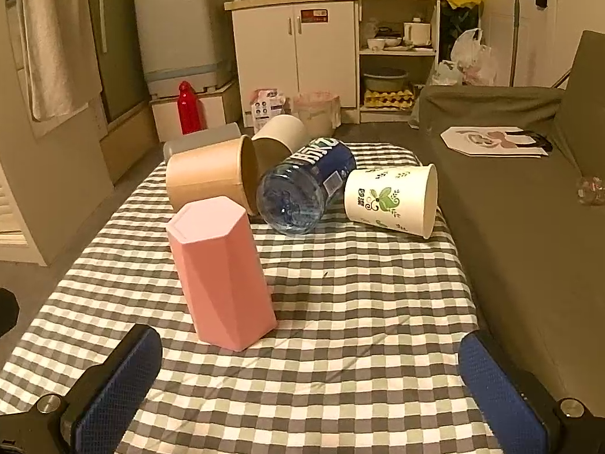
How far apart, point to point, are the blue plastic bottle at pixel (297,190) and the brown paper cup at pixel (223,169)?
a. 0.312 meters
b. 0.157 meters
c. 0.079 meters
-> c. 0.079 meters
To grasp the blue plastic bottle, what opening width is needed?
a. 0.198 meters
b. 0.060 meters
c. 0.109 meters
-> b. 0.060 meters
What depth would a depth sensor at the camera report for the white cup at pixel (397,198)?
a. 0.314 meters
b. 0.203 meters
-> a. 0.314 meters
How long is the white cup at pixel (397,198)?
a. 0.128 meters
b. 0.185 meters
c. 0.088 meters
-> c. 0.088 meters
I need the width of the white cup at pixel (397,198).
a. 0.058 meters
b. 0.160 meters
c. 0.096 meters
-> a. 0.058 meters
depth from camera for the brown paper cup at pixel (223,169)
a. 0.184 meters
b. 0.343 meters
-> b. 0.343 meters
